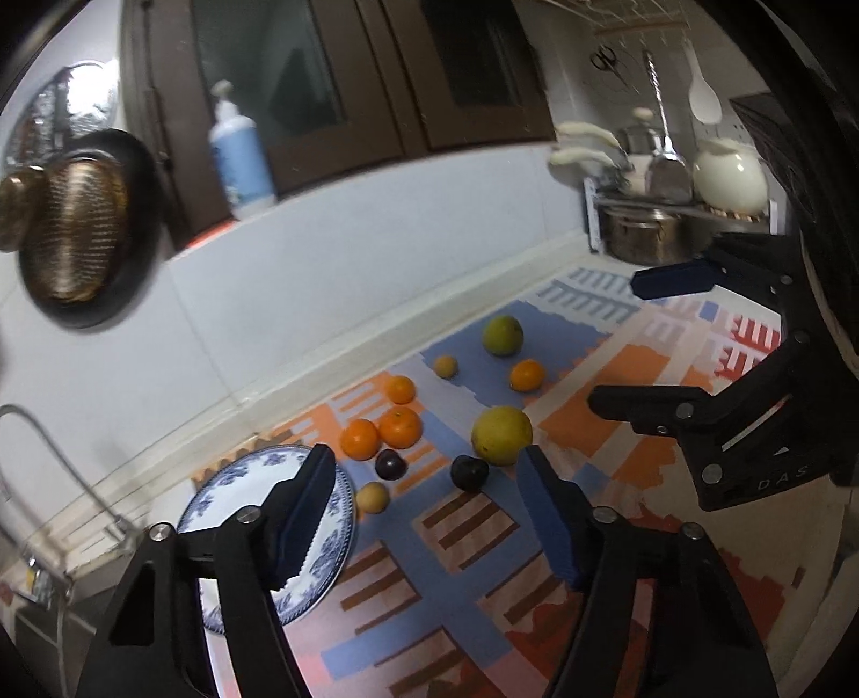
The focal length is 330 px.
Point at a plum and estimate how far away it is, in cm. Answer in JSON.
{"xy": [470, 473], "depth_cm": 24.0}
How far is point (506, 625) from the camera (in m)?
0.15
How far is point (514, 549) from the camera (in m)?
0.20
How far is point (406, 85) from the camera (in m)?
0.38
